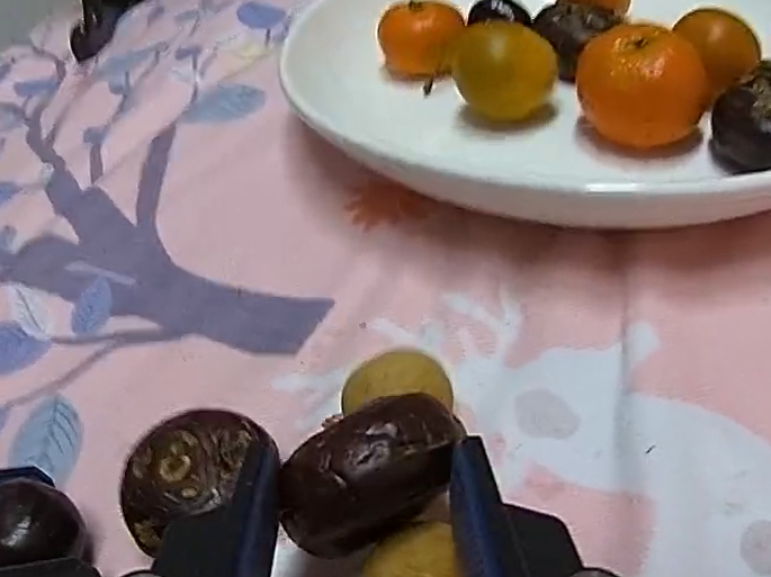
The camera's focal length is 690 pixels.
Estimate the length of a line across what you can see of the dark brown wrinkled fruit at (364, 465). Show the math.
Physical size ≈ 2.5 cm
Opposite edges: (333, 418), (404, 525)
Size in the image = √((404 - 333)² + (525 - 418)²) = 128 px
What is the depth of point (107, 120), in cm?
35.0
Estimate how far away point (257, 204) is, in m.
0.255
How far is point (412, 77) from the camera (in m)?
0.289
